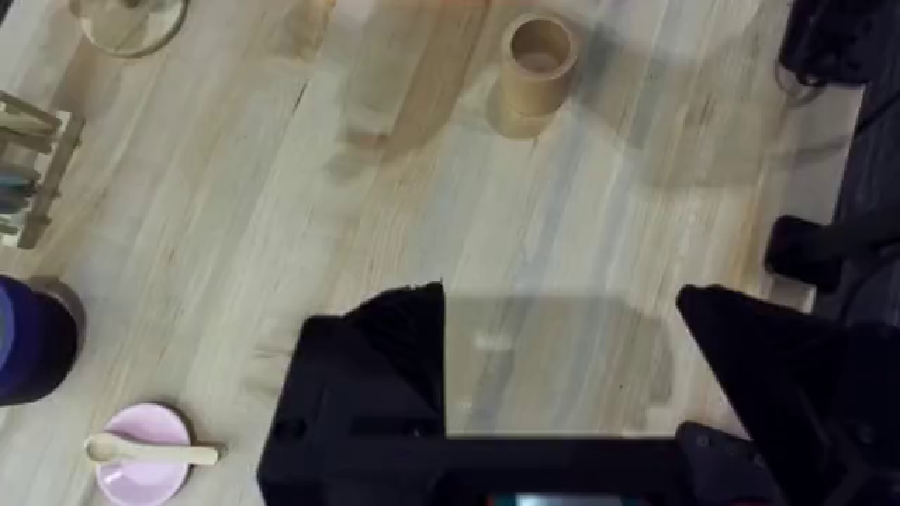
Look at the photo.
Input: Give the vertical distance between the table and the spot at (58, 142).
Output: Approximately 0.016 meters
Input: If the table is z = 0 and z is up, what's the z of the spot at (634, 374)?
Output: Approximately 0.000 meters
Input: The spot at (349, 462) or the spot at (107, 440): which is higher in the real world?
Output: The spot at (349, 462)
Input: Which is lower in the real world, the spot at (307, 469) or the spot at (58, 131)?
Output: The spot at (58, 131)
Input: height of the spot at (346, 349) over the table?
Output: Approximately 0.316 meters
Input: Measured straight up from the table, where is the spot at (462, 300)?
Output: Approximately 0.000 meters
